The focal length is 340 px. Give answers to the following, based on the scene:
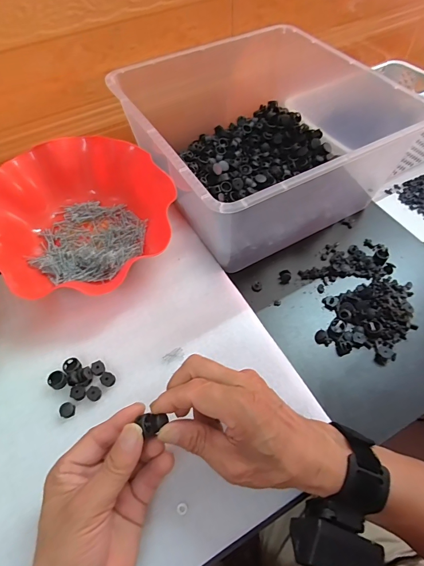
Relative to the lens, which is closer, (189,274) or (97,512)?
(97,512)

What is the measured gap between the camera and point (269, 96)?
587 millimetres

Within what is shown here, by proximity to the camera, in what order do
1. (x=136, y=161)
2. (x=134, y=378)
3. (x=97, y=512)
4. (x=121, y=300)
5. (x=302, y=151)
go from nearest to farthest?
(x=97, y=512) → (x=134, y=378) → (x=121, y=300) → (x=136, y=161) → (x=302, y=151)

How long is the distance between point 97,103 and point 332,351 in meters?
0.449

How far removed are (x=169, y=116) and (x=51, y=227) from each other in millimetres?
244

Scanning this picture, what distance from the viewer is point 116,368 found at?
0.363 meters

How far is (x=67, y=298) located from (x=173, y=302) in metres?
0.126

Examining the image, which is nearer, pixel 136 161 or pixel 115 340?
pixel 115 340

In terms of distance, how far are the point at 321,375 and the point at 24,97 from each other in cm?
48.2

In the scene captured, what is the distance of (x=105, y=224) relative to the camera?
0.462 metres

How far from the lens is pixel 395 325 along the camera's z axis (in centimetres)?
38.7

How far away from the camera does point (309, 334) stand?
38.7 cm

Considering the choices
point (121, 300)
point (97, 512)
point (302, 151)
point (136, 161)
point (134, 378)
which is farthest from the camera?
point (302, 151)

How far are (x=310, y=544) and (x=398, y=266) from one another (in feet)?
1.061

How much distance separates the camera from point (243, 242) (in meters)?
0.386

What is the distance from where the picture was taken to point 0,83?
15.89 inches

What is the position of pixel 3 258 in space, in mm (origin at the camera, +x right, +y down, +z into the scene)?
(-250, -30, 412)

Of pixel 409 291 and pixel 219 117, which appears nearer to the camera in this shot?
pixel 409 291

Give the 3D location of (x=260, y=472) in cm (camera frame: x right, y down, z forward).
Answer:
(3.4, 13.4, 24.5)

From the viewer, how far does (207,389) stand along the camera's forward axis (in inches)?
9.60

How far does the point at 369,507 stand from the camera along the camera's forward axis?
264mm

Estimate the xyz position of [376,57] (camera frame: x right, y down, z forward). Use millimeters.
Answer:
(367, -503, 772)

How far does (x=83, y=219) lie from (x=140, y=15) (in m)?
0.267
